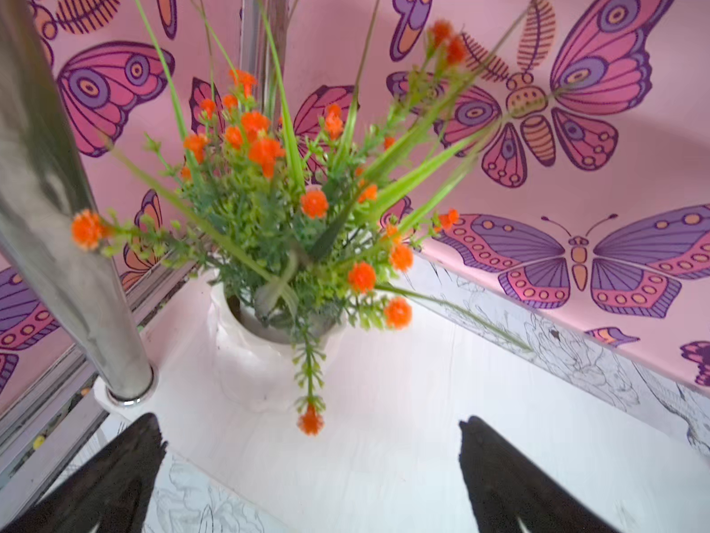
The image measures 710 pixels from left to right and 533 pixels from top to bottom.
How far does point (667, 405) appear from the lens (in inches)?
17.30

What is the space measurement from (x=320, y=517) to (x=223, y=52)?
393mm

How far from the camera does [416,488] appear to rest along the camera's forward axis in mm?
209

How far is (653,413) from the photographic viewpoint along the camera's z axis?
0.423 meters

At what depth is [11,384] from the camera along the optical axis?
0.220m

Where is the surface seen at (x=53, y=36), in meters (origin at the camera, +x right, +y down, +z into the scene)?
(-0.190, -0.137, 0.162)

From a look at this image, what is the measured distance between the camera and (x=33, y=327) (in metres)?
0.219

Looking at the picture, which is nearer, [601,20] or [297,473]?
[297,473]

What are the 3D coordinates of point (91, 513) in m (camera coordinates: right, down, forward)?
(-0.056, 0.049, 0.057)

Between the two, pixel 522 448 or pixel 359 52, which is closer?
pixel 522 448

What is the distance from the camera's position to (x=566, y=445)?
0.890ft

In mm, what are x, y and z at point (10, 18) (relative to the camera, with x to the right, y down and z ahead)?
(-77, -52, 56)

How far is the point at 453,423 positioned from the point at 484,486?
0.169m

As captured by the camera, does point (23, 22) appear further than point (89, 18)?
No

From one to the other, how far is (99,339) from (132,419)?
0.243ft

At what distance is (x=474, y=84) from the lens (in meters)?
0.351

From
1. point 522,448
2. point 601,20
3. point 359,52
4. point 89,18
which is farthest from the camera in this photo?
point 359,52

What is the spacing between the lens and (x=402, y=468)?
0.701 feet

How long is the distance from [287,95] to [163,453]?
1.373ft

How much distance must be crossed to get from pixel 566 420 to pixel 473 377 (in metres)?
0.083

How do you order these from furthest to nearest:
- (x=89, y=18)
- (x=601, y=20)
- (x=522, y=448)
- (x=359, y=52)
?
(x=359, y=52) → (x=601, y=20) → (x=522, y=448) → (x=89, y=18)

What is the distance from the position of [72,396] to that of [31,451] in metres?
0.040

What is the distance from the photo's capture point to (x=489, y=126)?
14.57 inches
